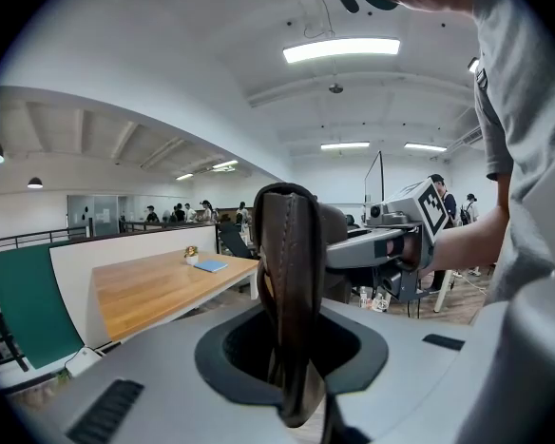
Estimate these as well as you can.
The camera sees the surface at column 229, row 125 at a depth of 214 cm.
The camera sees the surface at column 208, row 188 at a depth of 642 cm.
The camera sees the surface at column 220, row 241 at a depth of 207 cm.
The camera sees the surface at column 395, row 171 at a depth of 371 cm.
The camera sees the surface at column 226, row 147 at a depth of 212 cm.
